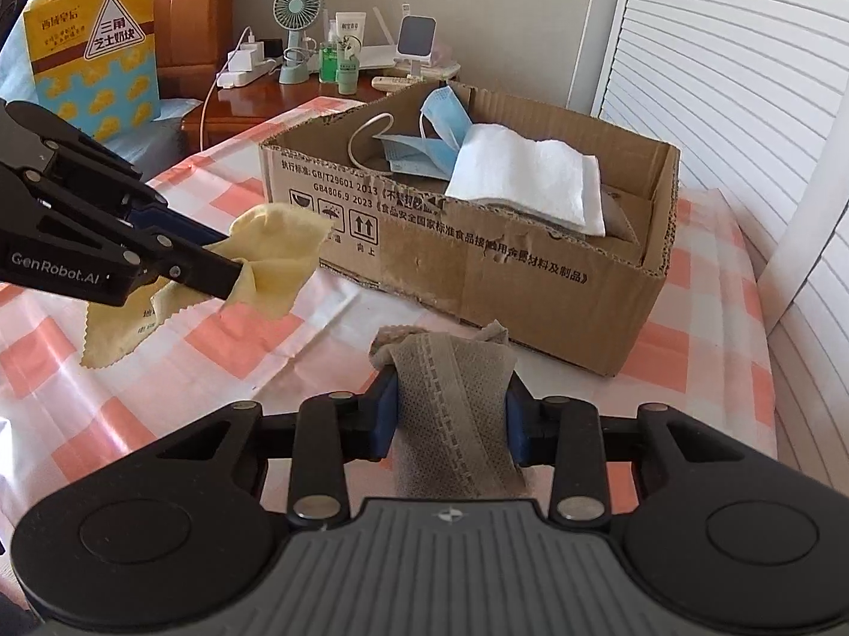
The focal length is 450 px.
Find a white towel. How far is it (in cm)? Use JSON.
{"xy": [547, 181], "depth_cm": 30.9}
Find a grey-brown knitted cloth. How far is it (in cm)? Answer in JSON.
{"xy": [450, 449], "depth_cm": 12.2}
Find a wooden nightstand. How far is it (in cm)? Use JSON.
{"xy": [233, 111], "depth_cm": 67.6}
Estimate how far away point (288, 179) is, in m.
0.267
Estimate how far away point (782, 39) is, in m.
0.341
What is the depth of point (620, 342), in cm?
22.0
